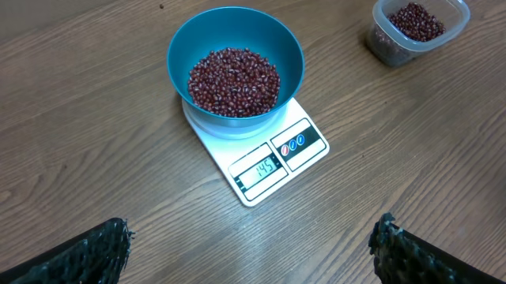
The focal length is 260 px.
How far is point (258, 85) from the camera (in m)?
0.354
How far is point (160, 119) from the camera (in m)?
0.382
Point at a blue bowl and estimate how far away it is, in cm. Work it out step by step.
Location: (225, 27)
Edges: (191, 19), (280, 108)
Size in pixels = √((280 − 191)² + (108 − 19)²) = 126 px
Actual size ≈ 16.3 cm
Depth = focal length × actual size ÷ size in pixels = 260 × 16.3 ÷ 126 = 33.6 cm
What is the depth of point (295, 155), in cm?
36.4
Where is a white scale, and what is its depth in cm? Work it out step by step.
Location: (262, 153)
Edges: (212, 157), (296, 101)
Size in pixels = √((296 − 212)² + (157 − 101)²) = 101 px
Actual size ≈ 15.0 cm
Depth = focal length × actual size ÷ size in pixels = 260 × 15.0 ÷ 101 = 38.6 cm
